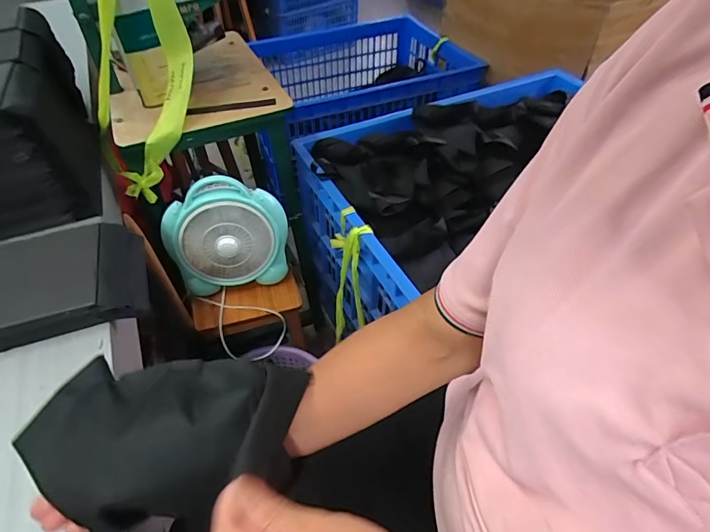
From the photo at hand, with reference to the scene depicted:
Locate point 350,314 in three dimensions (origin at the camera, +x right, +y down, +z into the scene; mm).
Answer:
(-15, 121, 1089)

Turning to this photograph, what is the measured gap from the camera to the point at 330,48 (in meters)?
1.83

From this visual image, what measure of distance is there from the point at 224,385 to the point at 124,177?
62.6cm

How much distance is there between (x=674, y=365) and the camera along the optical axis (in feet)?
0.62

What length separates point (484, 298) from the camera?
12.89 inches

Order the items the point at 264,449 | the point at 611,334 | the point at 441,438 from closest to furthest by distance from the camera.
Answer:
1. the point at 611,334
2. the point at 264,449
3. the point at 441,438

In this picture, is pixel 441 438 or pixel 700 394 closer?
pixel 700 394

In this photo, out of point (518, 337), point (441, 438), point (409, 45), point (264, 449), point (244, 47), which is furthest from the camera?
point (409, 45)

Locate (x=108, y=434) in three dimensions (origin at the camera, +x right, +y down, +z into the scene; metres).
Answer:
(-0.177, 0.120, 0.296)

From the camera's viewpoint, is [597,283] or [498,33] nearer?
[597,283]

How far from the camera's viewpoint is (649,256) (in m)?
0.20

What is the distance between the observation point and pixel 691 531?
0.19 metres

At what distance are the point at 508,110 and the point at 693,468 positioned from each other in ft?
3.49

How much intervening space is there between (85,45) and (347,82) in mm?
1353

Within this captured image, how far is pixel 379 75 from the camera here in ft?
6.60

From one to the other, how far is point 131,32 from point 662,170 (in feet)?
2.67

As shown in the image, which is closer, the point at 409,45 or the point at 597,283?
the point at 597,283

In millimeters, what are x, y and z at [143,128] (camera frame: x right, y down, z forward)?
(-396, -257, 777)

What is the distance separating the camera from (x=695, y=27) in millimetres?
202

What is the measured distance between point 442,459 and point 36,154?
2.040 ft

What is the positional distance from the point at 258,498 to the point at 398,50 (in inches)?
81.09

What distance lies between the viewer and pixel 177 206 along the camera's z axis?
78.3cm

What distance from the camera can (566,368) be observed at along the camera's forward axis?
0.754ft
